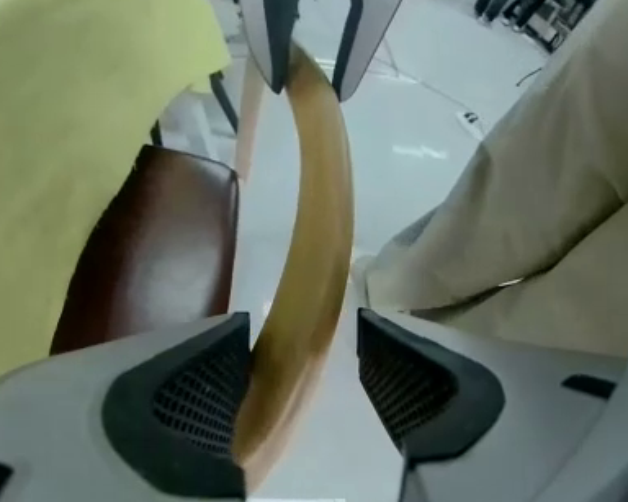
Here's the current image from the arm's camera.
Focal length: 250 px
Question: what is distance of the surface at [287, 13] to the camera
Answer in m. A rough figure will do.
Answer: About 0.13 m.

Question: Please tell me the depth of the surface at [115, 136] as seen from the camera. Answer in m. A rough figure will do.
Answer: About 0.21 m.

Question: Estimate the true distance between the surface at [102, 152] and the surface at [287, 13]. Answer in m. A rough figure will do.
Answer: About 0.23 m.

